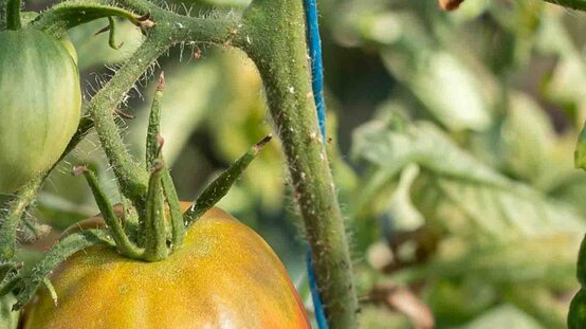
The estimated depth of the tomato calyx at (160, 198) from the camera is 368 mm.
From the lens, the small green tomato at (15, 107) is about 352 mm away.
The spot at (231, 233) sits 389 mm from the camera.
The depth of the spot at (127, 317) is 370 mm.
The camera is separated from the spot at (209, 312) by 372 mm.
